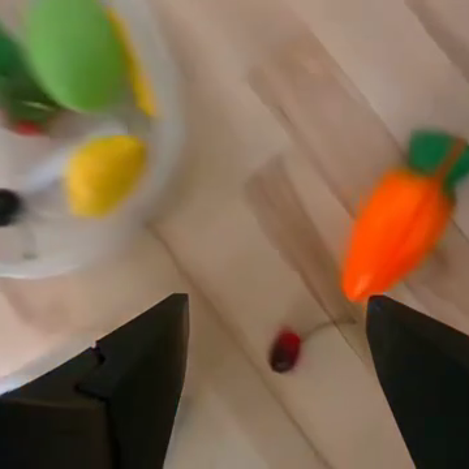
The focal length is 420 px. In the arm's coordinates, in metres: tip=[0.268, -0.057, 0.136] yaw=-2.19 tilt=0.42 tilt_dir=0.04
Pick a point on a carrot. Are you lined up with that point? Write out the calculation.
Carrot: at (397, 224)
Spot straight below the gripper: (325, 263)
Offset right in the image ~ 0.039 m
Offset up in the image ~ 0.023 m
Image right, in the arm's axes = (cos(yaw), sin(yaw)) = (cos(-2.19), sin(-2.19)) = (-0.580, -0.814)
Image up, in the arm's axes = (-sin(yaw), cos(yaw)) = (0.814, -0.580)
Move = offset right * image right + offset up * image up = 0.039 * (-0.580, -0.814) + 0.023 * (0.814, -0.580) = (-0.004, -0.045) m
Goal = tip + move = (0.268, -0.057) + (-0.004, -0.045) = (0.264, -0.102) m
Distance to move = sqrt((-0.004)**2 + (-0.045)**2) = 0.045 m
Lined up (within 0.02 m)? 0.045 >= 0.02, so no
